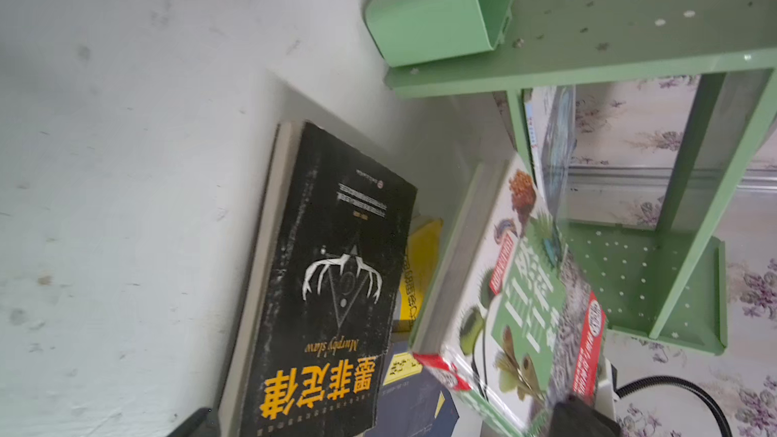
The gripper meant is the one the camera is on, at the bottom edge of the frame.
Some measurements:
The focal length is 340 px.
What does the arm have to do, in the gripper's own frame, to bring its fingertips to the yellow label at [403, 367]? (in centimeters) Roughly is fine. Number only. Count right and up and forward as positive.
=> (1, -20, 20)
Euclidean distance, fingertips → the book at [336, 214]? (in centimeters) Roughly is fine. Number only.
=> 17
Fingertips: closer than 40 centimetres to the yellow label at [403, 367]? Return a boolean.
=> True
